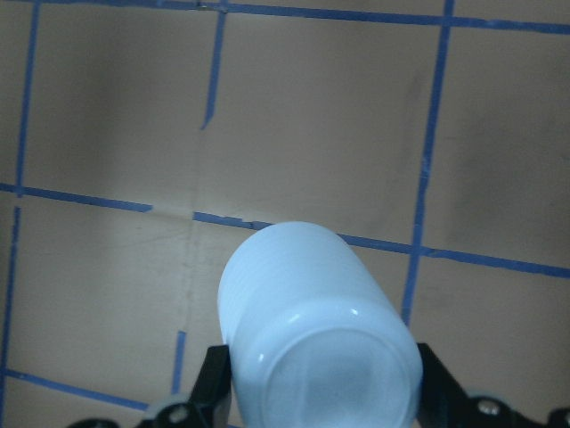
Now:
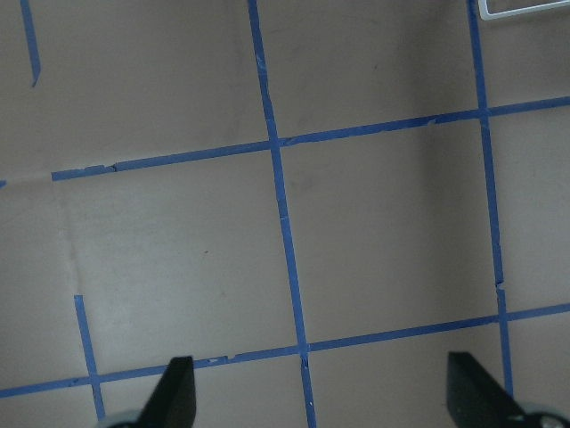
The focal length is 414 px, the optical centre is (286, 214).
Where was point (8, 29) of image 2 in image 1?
[197, 73]
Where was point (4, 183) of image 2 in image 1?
[151, 207]
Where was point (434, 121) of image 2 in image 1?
out of view
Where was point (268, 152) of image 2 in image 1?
[407, 256]
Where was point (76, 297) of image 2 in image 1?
[179, 333]
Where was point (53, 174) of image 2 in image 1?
[195, 213]
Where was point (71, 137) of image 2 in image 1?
[222, 186]
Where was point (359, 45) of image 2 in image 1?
[541, 176]
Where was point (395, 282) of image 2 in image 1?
out of view
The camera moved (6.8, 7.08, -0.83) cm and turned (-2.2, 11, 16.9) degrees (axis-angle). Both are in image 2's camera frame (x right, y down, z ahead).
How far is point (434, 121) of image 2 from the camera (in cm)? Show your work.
Same point in image 1: out of view, so can't triangulate
Depth ~ 46.4 cm
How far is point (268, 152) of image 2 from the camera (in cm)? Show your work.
Same point in image 1: (407, 256)
Lens distortion: small
With the camera's turn undone = (407, 256) rotated by (2.2, -11, -16.9) degrees = (330, 215)
Shift in y = 215 - 152 = 63 px
Pixels from centre = 215 - 214 = 1 px
Depth = (focal length * move down - pixels from centre * move ahead) / shift = (414 * 7.08 - 1 * (-0.83)) / 63 = (2931.12 - (-0.83)) / 63 = 2931.95 / 63 = 46.5 cm
